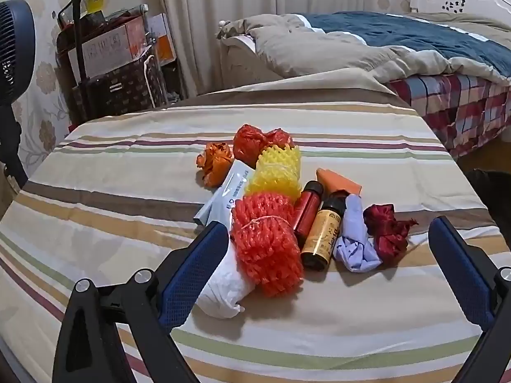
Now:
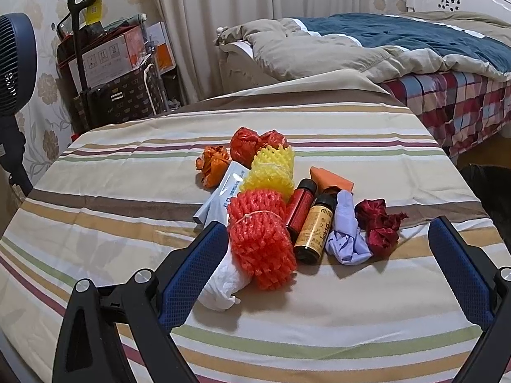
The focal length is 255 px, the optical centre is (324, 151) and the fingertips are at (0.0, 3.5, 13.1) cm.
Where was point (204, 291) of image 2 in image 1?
[206, 296]
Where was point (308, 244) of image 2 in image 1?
[316, 250]
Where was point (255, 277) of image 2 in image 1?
[262, 285]
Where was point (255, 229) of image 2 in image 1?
[263, 236]
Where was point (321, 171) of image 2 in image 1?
[328, 172]
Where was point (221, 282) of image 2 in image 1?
[225, 290]
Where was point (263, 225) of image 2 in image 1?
[271, 232]
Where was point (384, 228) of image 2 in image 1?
[393, 235]
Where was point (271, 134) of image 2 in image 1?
[277, 133]
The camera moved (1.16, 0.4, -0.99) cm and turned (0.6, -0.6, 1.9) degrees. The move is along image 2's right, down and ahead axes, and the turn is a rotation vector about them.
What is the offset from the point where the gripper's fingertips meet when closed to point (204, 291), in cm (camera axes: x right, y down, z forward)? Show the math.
In image 1: (206, 296)
Lens distortion: too large to triangulate
Depth by eye ~ 14.7 cm
Right of the camera ~ -8.6 cm
Down from the camera ~ 10.0 cm
From the fingertips = (right, down, depth) - fingertips = (-8.6, 10.0, 14.7) - (0.0, 3.5, 13.1) = (-8.6, 6.5, 1.6) cm
Between the fingers? no
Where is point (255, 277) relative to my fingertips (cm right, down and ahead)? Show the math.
In image 1: (262, 285)
Lens distortion: too large to triangulate
Depth by eye ~ 16.9 cm
Right of the camera ~ -5.2 cm
Down from the camera ~ 9.5 cm
From the fingertips = (right, down, depth) - fingertips = (-5.2, 9.5, 16.9) - (0.0, 3.5, 13.1) = (-5.2, 6.0, 3.8) cm
Between the fingers? no
